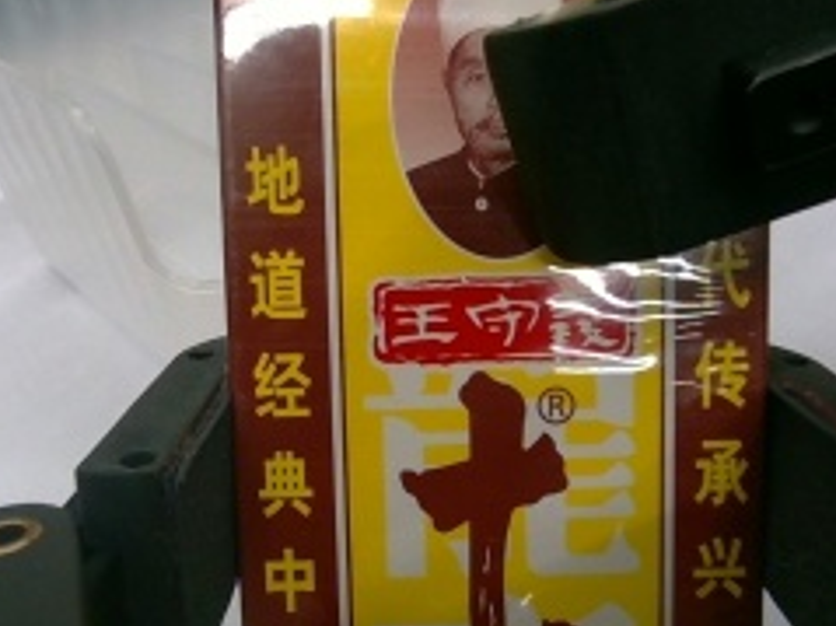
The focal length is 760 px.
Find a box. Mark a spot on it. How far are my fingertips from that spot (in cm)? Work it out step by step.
Where the fingertips would meet: pixel (481, 397), depth ≈ 11.4 cm
Box: pixel (494, 400), depth ≈ 7.4 cm
Ahead = object depth - fingertip depth = 7.4 - 11.4 = -4.0 cm
Right of the fingertips ≈ -0.2 cm
Down from the fingertips ≈ -0.2 cm
Straight-line distance = √(ahead² + right² + down²) = √((-4.0)² + (-0.2)² + (-0.2)²) = 4.0 cm
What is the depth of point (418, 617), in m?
0.076
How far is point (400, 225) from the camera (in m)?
0.073
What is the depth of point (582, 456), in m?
0.075
